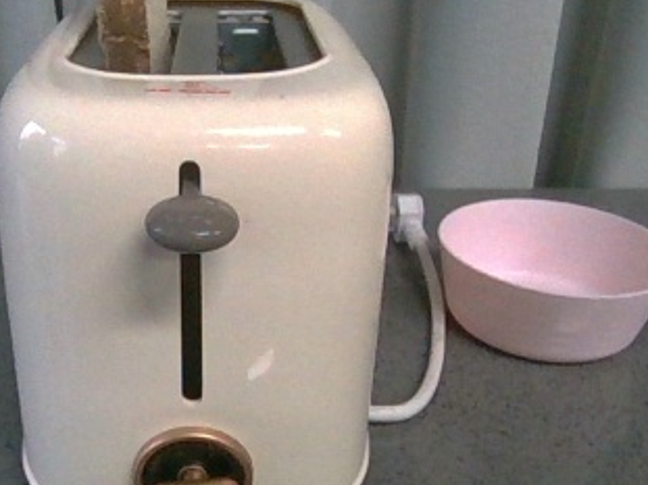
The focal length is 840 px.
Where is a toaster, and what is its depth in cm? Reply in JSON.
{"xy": [192, 211], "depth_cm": 21.1}
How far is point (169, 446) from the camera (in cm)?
26.2
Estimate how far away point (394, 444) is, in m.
0.35
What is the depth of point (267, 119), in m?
0.23
